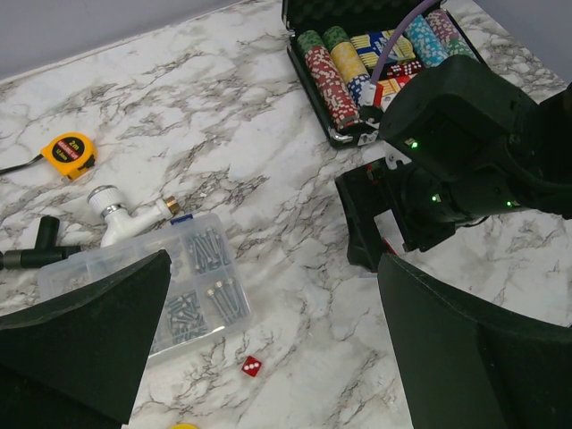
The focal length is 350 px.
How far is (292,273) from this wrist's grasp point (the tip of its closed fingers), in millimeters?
292

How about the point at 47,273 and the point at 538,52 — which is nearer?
the point at 47,273

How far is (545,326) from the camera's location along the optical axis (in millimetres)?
74

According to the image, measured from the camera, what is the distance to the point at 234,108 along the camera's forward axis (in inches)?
20.71

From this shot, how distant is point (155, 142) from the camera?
491 millimetres

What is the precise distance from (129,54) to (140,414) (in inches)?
20.07

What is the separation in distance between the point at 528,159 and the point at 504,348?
0.194 metres

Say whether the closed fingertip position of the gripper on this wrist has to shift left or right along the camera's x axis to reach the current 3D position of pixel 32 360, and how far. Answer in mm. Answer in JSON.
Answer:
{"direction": "left", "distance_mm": 46}

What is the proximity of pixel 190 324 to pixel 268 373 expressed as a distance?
10.2 cm

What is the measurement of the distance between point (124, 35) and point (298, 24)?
28.1cm

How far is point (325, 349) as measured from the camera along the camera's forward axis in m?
0.405

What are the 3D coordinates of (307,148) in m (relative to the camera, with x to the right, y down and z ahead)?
(0.027, -0.102, 0.509)

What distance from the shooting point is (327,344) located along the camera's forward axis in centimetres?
40.7

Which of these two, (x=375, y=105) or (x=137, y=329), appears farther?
(x=375, y=105)

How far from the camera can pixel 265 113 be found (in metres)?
0.526

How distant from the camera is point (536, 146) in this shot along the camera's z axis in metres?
0.217

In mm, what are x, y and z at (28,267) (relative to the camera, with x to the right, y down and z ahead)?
(-299, 56, 398)

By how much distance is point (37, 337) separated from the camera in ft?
0.236

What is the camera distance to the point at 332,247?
0.454 metres

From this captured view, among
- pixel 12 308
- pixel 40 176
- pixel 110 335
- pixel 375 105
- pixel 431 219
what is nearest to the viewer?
pixel 110 335

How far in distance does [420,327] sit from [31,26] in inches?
24.47

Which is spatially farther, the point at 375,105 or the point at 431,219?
the point at 375,105

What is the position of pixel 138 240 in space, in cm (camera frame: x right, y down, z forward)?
(-16.7, 2.5, 39.1)

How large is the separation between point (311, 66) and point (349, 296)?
1.109 feet

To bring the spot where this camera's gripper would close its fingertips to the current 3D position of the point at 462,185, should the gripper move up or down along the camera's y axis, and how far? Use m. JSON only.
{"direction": "up", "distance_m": 0.044}

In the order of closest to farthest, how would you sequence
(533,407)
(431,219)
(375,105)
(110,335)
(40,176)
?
(533,407) < (110,335) < (431,219) < (375,105) < (40,176)

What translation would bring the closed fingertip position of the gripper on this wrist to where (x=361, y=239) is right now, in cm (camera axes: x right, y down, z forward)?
(7.7, 0.2, 18.7)
